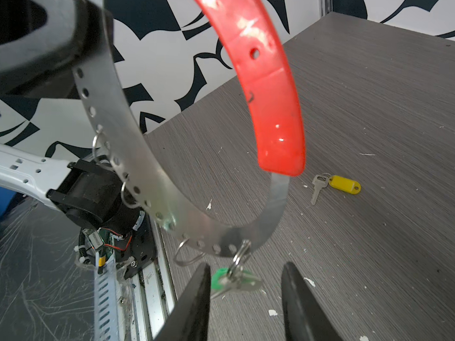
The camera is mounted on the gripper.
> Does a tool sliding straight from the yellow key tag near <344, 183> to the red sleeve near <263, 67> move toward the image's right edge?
no
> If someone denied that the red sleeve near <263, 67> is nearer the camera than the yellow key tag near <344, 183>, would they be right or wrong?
wrong
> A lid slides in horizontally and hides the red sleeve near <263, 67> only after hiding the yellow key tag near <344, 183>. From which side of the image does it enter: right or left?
right
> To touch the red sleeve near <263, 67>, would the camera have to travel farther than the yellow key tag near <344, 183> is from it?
no
